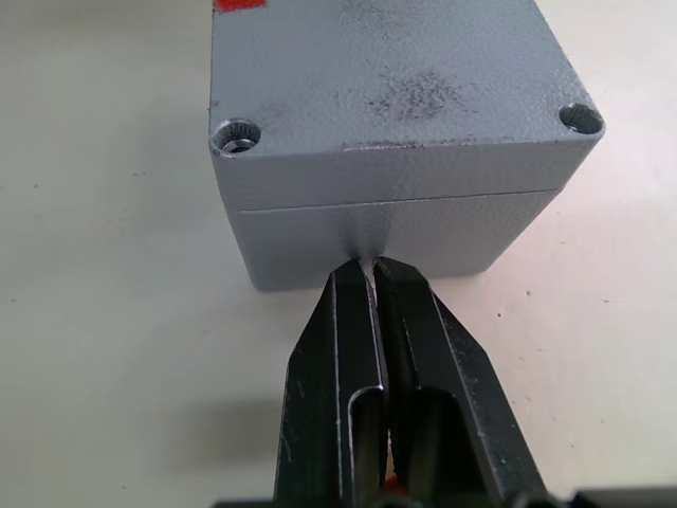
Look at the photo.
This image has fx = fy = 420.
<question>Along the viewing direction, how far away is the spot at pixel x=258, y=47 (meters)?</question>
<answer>Roughly 0.081 meters.</answer>
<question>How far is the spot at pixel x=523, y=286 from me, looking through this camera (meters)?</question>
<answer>0.123 meters, roughly.</answer>
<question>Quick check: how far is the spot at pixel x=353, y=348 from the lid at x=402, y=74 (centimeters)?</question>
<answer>Straight line: 5.1 centimeters.</answer>
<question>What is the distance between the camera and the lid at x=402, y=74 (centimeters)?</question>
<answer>Depth: 7.8 centimeters.</answer>
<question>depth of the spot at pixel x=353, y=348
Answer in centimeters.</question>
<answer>Roughly 6.6 centimeters.</answer>
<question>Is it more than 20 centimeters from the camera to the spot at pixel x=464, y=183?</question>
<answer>no</answer>
